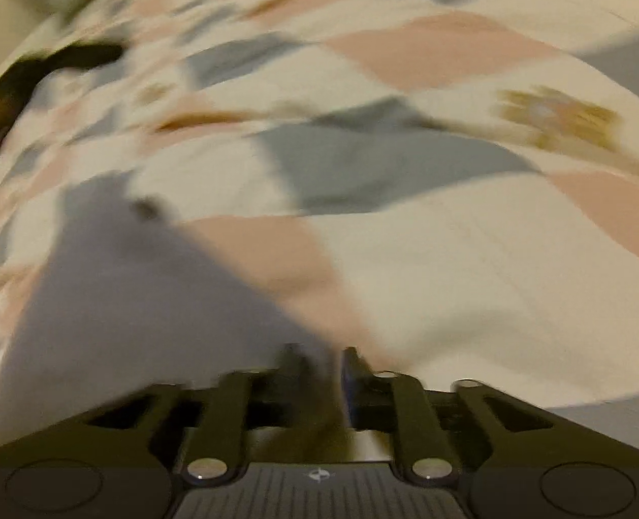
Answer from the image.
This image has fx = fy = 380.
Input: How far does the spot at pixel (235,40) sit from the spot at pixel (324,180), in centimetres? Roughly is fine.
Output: approx 33 cm
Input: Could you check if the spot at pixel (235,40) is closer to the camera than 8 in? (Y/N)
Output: N
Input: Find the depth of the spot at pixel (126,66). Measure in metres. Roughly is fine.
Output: Somewhere near 0.64 m.
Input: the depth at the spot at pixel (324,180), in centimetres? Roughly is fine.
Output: It's about 24 cm away.
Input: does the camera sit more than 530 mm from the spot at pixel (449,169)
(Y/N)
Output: N
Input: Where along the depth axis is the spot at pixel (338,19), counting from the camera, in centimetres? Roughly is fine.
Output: About 37 cm.
